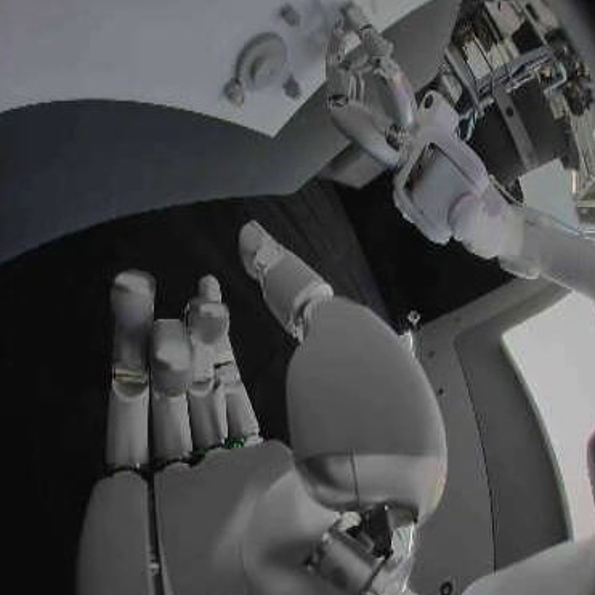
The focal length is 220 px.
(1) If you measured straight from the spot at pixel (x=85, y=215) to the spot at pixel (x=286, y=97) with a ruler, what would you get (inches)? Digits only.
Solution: 12.2
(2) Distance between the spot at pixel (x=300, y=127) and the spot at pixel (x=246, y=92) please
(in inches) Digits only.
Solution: 8.4
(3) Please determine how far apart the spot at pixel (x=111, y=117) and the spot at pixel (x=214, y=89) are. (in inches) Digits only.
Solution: 4.3
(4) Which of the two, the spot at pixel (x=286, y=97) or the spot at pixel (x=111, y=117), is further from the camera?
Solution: spot at pixel (x=286, y=97)
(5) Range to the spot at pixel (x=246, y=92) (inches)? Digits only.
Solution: 8.7
